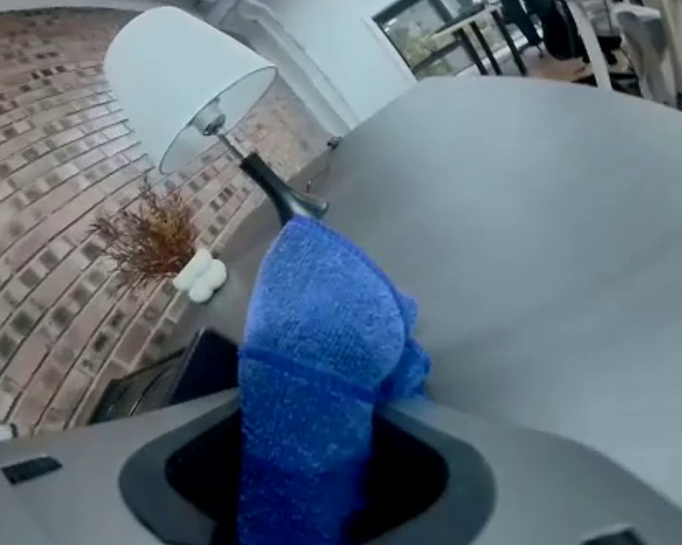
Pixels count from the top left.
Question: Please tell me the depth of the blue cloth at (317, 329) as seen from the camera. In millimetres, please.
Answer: 81 mm

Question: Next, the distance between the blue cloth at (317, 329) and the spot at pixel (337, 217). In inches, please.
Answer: 10.2 in

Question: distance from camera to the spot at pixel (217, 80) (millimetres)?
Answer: 199 mm

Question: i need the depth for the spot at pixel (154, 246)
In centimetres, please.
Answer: 37.6 cm

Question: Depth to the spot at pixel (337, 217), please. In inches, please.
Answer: 12.7 in

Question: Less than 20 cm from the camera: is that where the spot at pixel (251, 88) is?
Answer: no

